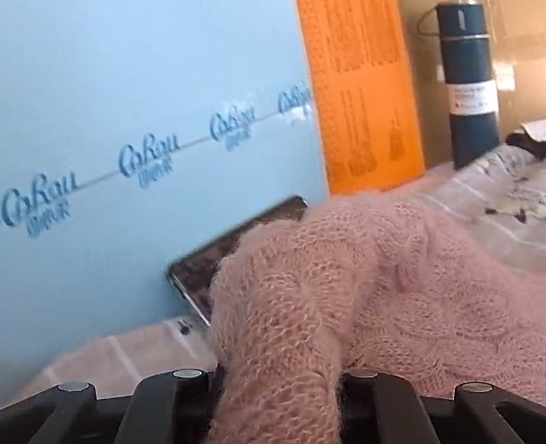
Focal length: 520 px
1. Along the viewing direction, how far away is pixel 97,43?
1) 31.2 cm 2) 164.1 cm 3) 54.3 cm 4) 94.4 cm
1
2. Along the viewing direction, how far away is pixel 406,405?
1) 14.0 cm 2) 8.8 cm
2
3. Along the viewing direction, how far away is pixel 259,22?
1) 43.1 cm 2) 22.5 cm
1
